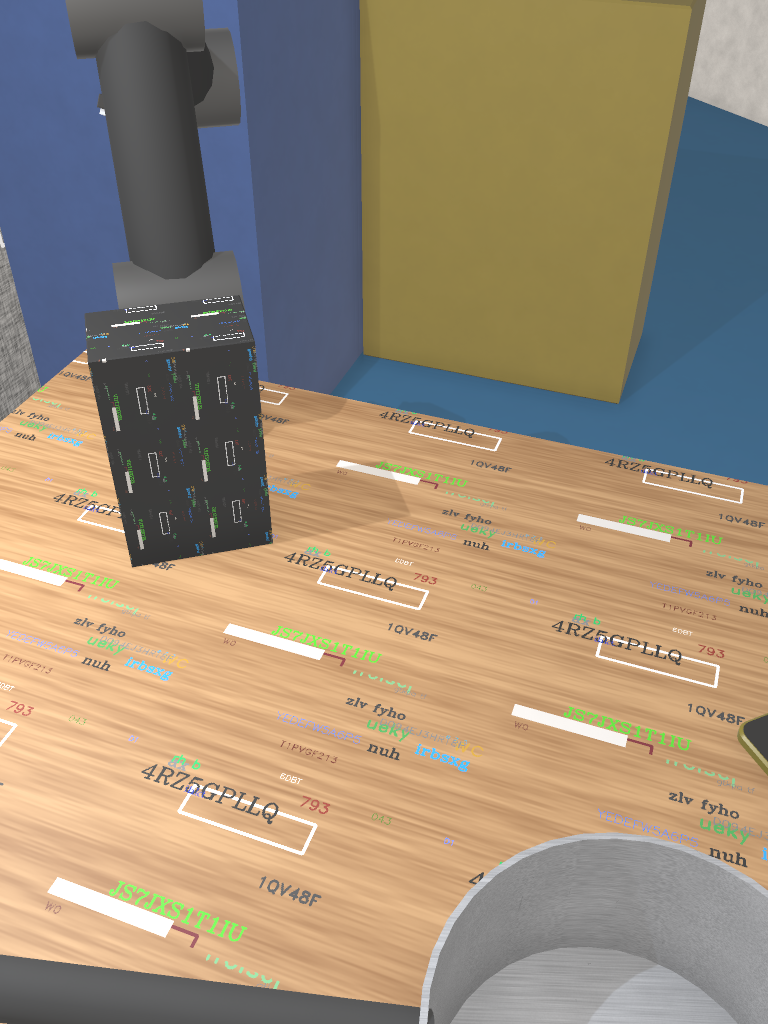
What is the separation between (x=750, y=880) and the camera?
41.2cm

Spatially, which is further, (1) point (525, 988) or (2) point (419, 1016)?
(1) point (525, 988)

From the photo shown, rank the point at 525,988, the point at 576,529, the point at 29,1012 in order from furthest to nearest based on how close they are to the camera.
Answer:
the point at 576,529 > the point at 525,988 > the point at 29,1012

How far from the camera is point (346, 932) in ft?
1.614

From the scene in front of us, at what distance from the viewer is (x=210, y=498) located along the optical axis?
678 millimetres

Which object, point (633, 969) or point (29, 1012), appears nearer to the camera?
point (29, 1012)

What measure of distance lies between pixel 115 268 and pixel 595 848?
1.780ft

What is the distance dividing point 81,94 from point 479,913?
143.5cm

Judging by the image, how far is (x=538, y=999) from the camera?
0.463m

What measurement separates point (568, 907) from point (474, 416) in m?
1.553

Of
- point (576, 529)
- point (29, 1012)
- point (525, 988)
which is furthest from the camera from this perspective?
point (576, 529)

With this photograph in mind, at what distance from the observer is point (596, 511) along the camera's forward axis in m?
0.750

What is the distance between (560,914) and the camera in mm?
462

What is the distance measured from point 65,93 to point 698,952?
1.489 meters

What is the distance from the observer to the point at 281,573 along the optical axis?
2.279 feet

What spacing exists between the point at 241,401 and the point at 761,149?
3036mm

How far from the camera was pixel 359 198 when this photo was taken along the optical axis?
192.3 cm

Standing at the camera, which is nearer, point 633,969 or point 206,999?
point 206,999

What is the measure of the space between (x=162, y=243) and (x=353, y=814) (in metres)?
0.438

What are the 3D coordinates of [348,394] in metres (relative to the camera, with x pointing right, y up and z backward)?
(-0.073, 0.242, -2.023)

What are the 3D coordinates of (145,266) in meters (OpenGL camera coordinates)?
(-0.180, 0.185, -0.739)

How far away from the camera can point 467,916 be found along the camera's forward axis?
0.410 m

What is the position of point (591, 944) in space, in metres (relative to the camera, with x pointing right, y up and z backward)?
(0.102, -0.212, -0.481)
